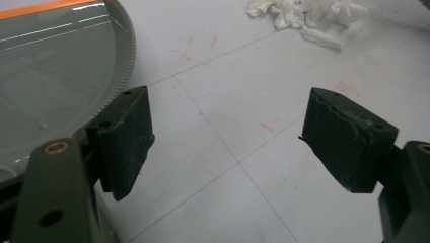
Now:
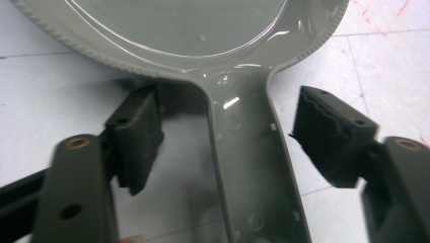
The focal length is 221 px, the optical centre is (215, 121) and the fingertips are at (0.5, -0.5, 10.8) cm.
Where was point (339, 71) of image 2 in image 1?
[175, 103]
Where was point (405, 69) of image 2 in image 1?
[229, 80]
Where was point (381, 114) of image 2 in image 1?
[222, 120]
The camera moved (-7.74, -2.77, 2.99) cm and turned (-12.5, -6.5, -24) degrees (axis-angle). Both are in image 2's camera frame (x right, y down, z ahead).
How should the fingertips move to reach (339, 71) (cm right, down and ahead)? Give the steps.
Same point in image 1: (175, 103)
Lens distortion: small
Without the rotation = (175, 103) rotated by (12.5, 6.5, 24) degrees = (220, 44)
Parallax in x = 220 - 339 = -119 px
Pixels from centre = 220 - 215 = 5 px
Depth = (focal length · move right - pixels from centre · move ahead) / parallax = (221 · (-7.74) - 5 · 2.99) / (-119) = (-1710.54 - 14.95) / (-119) = -1725.49 / (-119) = 14.5 cm
Right of the camera = (x - centre x) · depth / focal length = (339 - 215) · 14.5 / 221 = 8.1 cm
Down from the camera = (y - centre y) · depth / focal length = (71 - 121) · 14.5 / 221 = -3.3 cm
Offset = (right, down, depth) - fingertips = (8.1, -3.3, 14.5) - (0.5, -0.5, 10.8) = (7.6, -2.8, 3.7) cm
Between the fingers? no
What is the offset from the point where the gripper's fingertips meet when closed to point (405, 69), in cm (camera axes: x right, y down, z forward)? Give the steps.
Same point in image 1: (229, 80)
Lens distortion: small
Without the rotation = (229, 80) rotated by (12.5, 6.5, 24) degrees = (283, 43)
Parallax in x = 283 - 405 = -122 px
Pixels from centre = 283 - 215 = 68 px
Depth = (focal length · move right - pixels from centre · move ahead) / parallax = (221 · (-7.74) - 68 · 2.99) / (-122) = (-1710.54 - 203.32) / (-122) = -1913.86 / (-122) = 15.7 cm
Right of the camera ≈ 13.7 cm
Down from the camera ≈ -3.8 cm
Offset = (right, down, depth) - fingertips = (13.7, -3.8, 15.7) - (0.5, -0.5, 10.8) = (13.2, -3.3, 4.9) cm
Between the fingers? no
